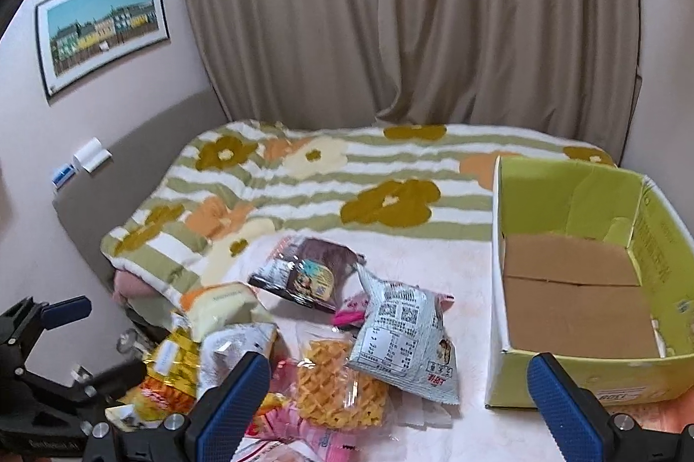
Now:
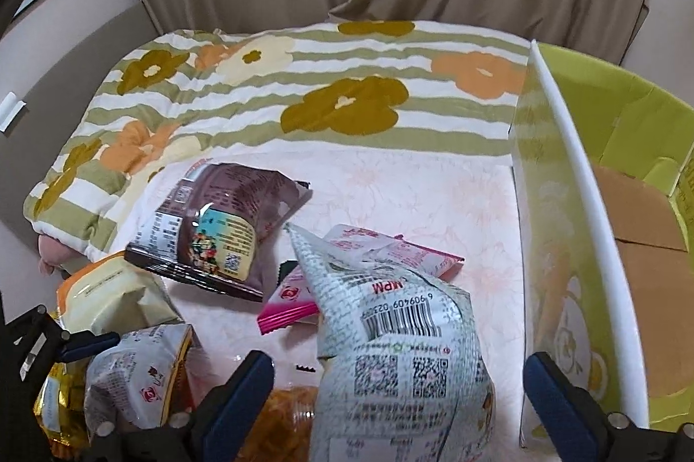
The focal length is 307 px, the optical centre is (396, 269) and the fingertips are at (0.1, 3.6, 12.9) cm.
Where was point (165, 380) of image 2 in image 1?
[264, 350]
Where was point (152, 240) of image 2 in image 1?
[271, 273]
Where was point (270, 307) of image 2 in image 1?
[341, 312]
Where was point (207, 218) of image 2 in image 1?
[307, 265]
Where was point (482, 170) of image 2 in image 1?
[474, 247]
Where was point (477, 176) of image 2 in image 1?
[469, 251]
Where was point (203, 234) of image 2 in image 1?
[304, 273]
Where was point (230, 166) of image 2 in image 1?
[318, 240]
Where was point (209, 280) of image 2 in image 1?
[304, 298]
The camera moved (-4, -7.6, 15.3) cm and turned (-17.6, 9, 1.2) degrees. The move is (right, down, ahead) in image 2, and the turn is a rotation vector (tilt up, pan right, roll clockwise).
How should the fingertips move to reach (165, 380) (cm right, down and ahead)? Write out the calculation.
Match in image 1: (264, 350)
Lens distortion: too large to triangulate
Estimated depth ~ 14.3 cm
Right of the camera ~ -14.6 cm
Down from the camera ~ 7.0 cm
Offset = (right, down, depth) - fingertips = (-14.6, 7.0, 14.3) - (0.1, 3.6, 12.9) = (-14.7, 3.4, 1.4) cm
Between the fingers? no
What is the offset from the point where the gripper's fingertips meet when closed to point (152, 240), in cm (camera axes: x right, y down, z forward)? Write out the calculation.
Match in image 1: (271, 273)
Lens distortion: too large to triangulate
Estimated depth ~ 16.6 cm
Right of the camera ~ -17.4 cm
Down from the camera ~ -2.0 cm
Offset = (right, down, depth) - fingertips = (-17.4, -2.0, 16.6) - (0.1, 3.6, 12.9) = (-17.5, -5.6, 3.7) cm
Between the fingers? no
